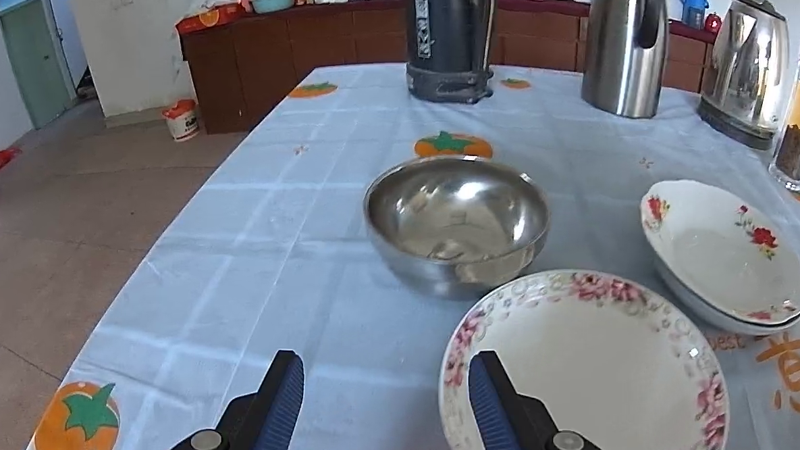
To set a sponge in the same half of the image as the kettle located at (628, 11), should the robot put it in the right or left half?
right
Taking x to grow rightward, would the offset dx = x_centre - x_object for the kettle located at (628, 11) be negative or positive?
negative
